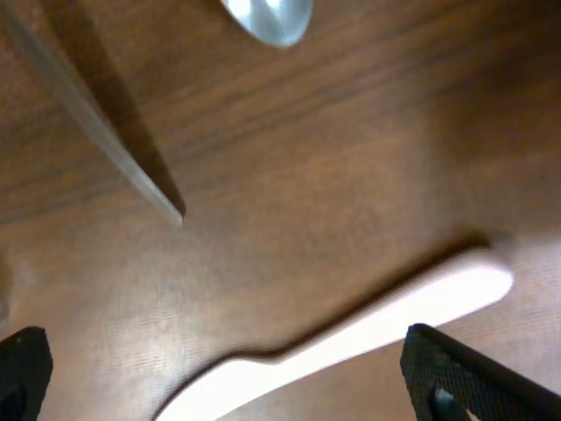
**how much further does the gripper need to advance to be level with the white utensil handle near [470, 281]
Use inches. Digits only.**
1.5

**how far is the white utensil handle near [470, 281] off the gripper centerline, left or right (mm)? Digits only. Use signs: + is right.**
86

